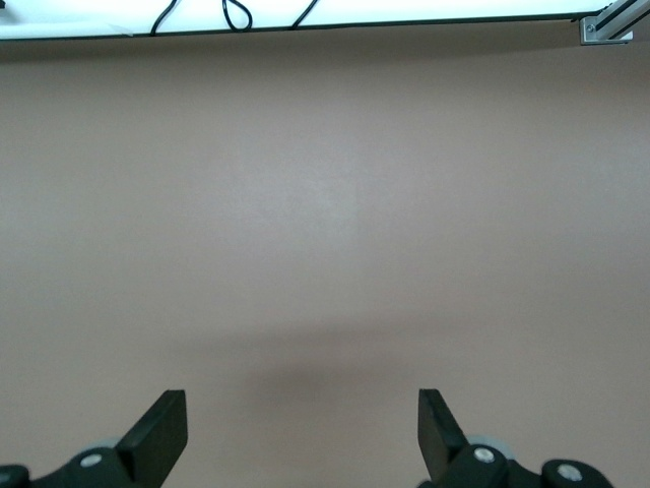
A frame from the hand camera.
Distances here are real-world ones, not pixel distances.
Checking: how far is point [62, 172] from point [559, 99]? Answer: 80.5 centimeters
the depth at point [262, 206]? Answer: 62.4 centimeters
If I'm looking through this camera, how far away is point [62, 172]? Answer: 61.6 centimeters
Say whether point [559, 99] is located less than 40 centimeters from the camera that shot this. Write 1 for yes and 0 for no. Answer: 0
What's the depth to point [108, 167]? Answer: 61.8 centimeters
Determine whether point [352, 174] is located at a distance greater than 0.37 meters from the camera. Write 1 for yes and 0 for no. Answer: 1
